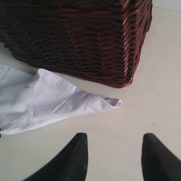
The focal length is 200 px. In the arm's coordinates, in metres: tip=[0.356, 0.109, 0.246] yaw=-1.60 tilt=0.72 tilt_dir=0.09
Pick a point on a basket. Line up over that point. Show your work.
Basket: pixel (74, 37)
Spot straight below the gripper: (126, 161)
Error right in the image ≈ -0.075 m
Error up in the image ≈ 0.174 m
Image right, in the arm's axes = (cos(yaw), sin(yaw)) = (cos(-1.60), sin(-1.60)) = (-0.029, -1.000)
Image up, in the arm's axes = (-sin(yaw), cos(yaw)) = (1.000, -0.029)
Move = error right × image right + error up × image up = -0.075 × (-0.029, -1.000) + 0.174 × (1.000, -0.029) = (0.176, 0.070) m
New position = tip + move = (0.356, 0.109) + (0.176, 0.070) = (0.532, 0.179) m
Length of the move = √(0.176² + 0.070²) = 0.189 m
Lined up before moving (within 0.02 m)? 0.189 ≥ 0.02, so no
